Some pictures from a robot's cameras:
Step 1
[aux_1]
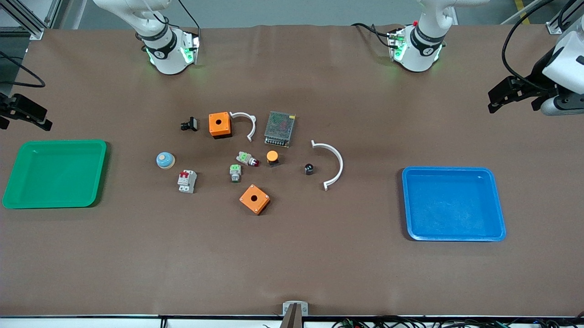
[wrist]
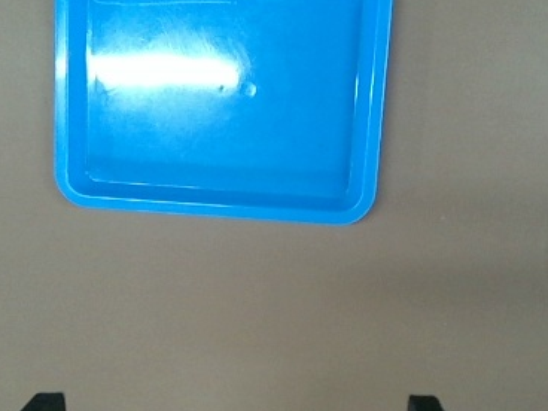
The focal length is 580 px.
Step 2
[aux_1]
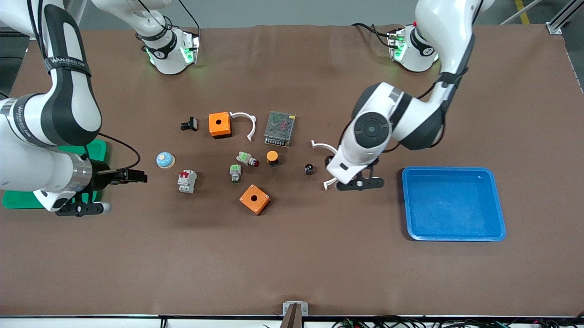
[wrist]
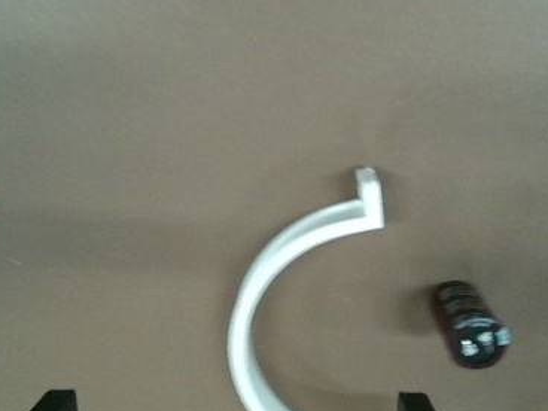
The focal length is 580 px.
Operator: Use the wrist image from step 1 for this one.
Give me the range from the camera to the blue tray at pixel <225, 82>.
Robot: 60.4 cm
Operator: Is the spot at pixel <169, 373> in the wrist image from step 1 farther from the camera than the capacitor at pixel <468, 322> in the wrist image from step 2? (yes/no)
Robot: yes
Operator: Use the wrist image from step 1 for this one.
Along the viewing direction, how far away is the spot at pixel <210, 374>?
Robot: 65.3 cm
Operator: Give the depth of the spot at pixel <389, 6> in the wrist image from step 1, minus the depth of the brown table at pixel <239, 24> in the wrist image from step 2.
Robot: 27.3 cm
